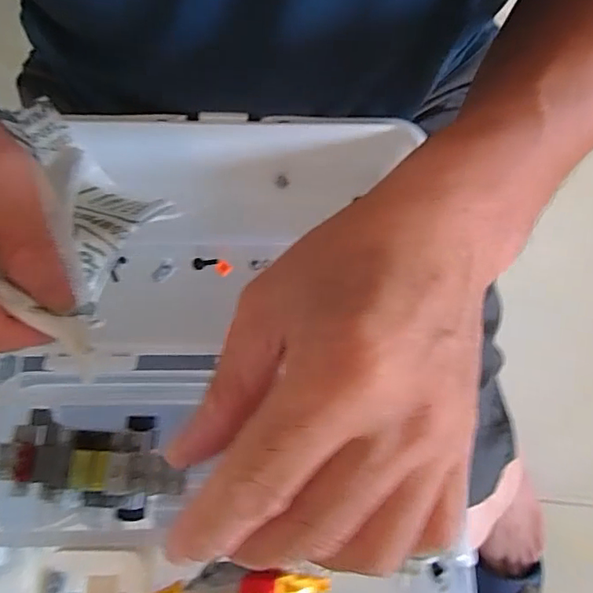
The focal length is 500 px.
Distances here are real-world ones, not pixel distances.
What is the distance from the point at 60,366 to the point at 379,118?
0.25 metres

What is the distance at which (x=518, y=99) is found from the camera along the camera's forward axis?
0.684 feet

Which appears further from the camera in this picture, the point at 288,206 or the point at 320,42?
the point at 288,206

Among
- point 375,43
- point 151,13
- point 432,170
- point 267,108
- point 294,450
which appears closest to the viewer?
point 294,450

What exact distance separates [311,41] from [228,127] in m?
0.10

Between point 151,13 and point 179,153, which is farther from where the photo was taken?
point 179,153

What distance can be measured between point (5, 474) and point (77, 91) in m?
0.28

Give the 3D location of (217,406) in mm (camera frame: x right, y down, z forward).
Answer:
(-29, 40, 185)

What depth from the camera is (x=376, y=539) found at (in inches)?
6.71

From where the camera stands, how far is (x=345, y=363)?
5.63 inches

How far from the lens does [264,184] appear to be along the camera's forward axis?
0.39 meters

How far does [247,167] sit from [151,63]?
112 mm

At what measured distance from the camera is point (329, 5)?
22.7 cm

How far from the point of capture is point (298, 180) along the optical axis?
389mm

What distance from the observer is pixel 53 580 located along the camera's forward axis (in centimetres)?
20.8

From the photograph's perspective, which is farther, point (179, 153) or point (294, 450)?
point (179, 153)

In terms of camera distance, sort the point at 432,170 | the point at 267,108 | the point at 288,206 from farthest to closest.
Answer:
the point at 288,206, the point at 267,108, the point at 432,170

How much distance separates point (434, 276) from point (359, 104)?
18.7cm

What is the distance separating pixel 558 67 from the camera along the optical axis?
213mm

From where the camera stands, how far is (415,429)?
5.93 inches

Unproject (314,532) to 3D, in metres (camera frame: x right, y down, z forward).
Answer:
(0.006, 0.074, 0.161)

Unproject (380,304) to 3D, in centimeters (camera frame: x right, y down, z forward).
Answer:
(2.6, 0.2, 15.4)

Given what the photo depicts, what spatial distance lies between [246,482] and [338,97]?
0.793 feet
